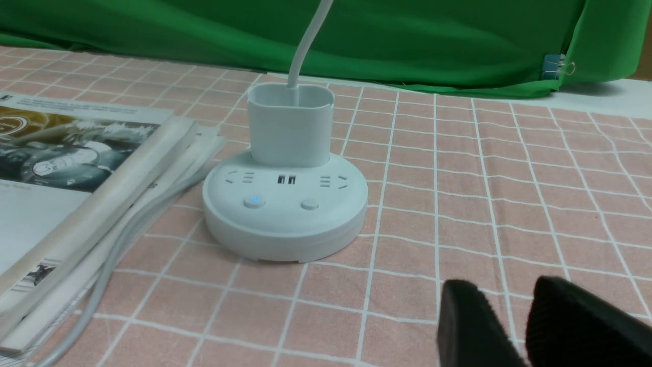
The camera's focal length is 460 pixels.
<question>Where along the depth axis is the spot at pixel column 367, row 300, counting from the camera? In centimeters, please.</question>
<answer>~31.5 centimeters</answer>
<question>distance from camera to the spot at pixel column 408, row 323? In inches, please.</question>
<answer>~11.8 inches</answer>
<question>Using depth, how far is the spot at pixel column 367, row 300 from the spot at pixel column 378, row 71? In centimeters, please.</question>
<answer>~40.2 centimeters</answer>
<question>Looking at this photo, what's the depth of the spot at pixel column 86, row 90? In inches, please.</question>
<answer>~22.5 inches</answer>
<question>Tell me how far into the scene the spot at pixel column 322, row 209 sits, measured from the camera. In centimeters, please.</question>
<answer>~34.7 centimeters</answer>
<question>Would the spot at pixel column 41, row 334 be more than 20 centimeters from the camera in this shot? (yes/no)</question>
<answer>yes</answer>
